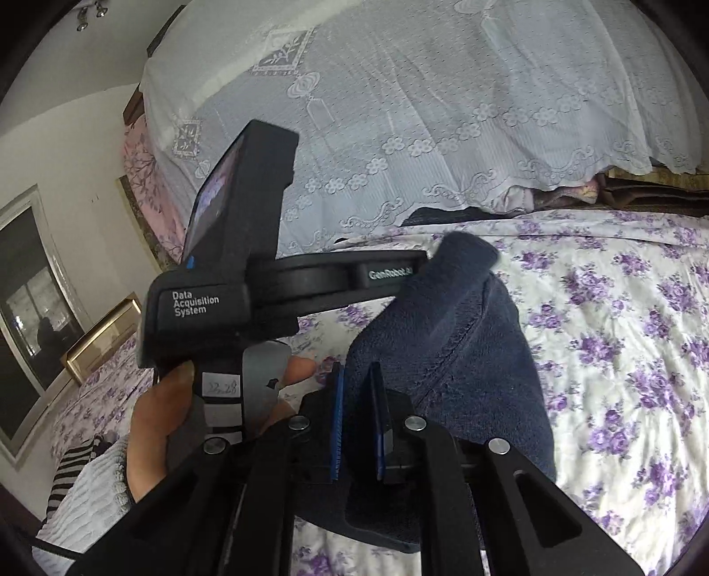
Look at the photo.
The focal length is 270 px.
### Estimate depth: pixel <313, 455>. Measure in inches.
2.8 inches.

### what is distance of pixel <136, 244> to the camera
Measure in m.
1.266 metres.

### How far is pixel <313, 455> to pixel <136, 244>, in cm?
185.6 centimetres.

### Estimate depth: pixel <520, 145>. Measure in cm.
39.0 centimetres.

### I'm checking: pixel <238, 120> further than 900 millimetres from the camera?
No.

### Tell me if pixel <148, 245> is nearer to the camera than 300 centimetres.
Yes.

